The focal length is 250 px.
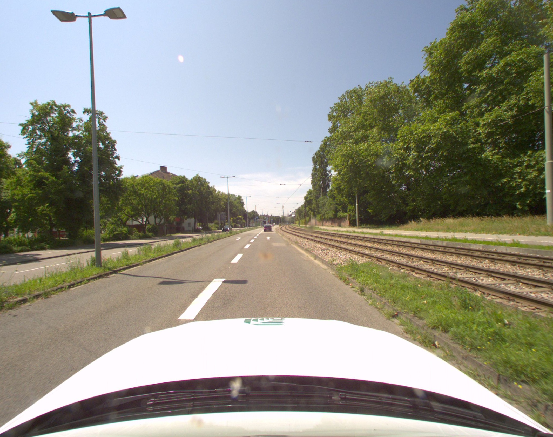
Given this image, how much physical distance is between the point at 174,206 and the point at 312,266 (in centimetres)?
3890

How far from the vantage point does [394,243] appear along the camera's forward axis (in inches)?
542

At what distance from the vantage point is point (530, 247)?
31.5ft

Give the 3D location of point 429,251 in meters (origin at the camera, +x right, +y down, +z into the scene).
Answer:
(6.23, 1.37, 10.77)

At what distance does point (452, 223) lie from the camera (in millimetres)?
22218

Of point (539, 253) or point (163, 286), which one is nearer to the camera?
point (163, 286)

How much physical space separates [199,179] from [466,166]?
2005 inches

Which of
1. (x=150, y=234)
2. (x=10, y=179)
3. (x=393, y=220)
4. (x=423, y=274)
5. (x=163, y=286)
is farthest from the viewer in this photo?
(x=393, y=220)

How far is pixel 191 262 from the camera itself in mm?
10195

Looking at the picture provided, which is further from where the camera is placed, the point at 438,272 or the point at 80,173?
the point at 80,173

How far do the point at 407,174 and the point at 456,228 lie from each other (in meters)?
13.4

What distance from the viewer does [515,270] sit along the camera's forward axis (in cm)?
671

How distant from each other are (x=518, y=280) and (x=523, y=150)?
2720cm

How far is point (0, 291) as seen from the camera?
4449mm

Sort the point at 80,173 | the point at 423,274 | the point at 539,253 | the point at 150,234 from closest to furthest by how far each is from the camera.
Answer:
the point at 423,274, the point at 539,253, the point at 80,173, the point at 150,234

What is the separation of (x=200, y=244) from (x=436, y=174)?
2396cm

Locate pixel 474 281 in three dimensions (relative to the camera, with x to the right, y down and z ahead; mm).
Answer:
(3892, 1244, 5235)

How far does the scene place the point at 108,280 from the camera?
6908 mm

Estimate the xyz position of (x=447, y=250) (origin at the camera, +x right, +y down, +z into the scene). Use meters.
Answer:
(6.48, 1.21, 10.02)

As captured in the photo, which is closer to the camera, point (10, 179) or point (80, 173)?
point (10, 179)

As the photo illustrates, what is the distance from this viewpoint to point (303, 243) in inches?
695

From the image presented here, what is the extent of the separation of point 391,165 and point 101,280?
29161 millimetres

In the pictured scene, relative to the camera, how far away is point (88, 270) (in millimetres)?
7438
